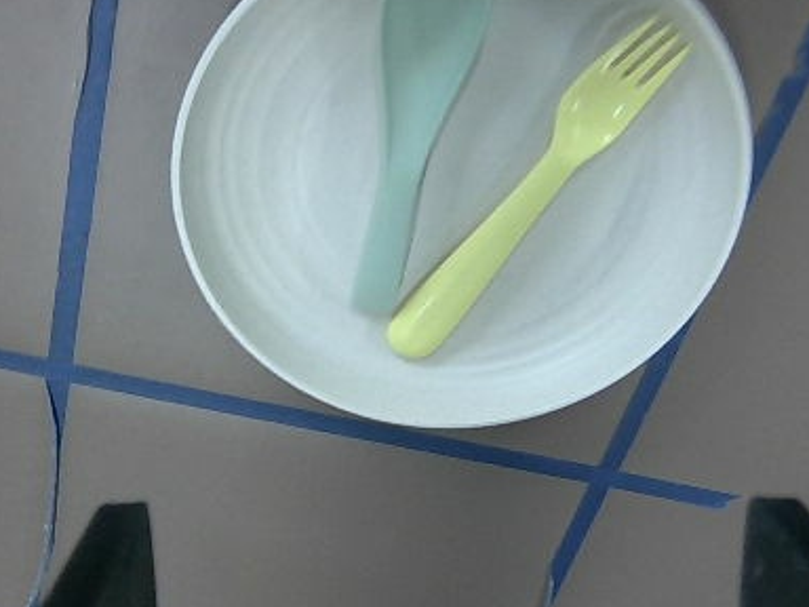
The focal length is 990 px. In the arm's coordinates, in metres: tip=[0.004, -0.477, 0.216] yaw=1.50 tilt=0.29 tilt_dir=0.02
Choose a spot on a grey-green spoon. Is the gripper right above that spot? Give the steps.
Grey-green spoon: at (409, 100)
Going straight down, the gripper lands at: (401, 106)
Error right in the picture: about 0.003 m
Error up in the picture: about 0.002 m
Picture right, in the arm's axes = (cos(yaw), sin(yaw)) = (cos(1.50), sin(1.50)) = (0.071, 0.997)
Picture up, in the arm's axes = (-sin(yaw), cos(yaw)) = (-0.997, 0.071)
Move = error right * picture right + error up * picture up = 0.003 * (0.071, 0.997) + 0.002 * (-0.997, 0.071) = (-0.002, 0.003) m
Target = tip + move = (0.004, -0.477) + (-0.002, 0.003) = (0.002, -0.474) m
Length of the move = sqrt((-0.002)^2 + 0.003^2) = 0.004 m
Lined up (within 0.02 m)? 0.004 < 0.02, so yes
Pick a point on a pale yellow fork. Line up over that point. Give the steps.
Pale yellow fork: at (538, 184)
Going straight down, the gripper lands at: (401, 106)
Error right in the picture: about 0.048 m
Error up in the picture: about -0.028 m
Picture right, in the arm's axes = (cos(yaw), sin(yaw)) = (cos(1.50), sin(1.50)) = (0.071, 0.997)
Picture up, in the arm's axes = (-sin(yaw), cos(yaw)) = (-0.997, 0.071)
Move = error right * picture right + error up * picture up = 0.048 * (0.071, 0.997) + (-0.028) * (-0.997, 0.071) = (0.031, 0.046) m
Target = tip + move = (0.004, -0.477) + (0.031, 0.046) = (0.035, -0.431) m
Length of the move = sqrt(0.031^2 + 0.046^2) = 0.055 m
Lined up before the move (within 0.02 m)? 0.055 >= 0.02, so no
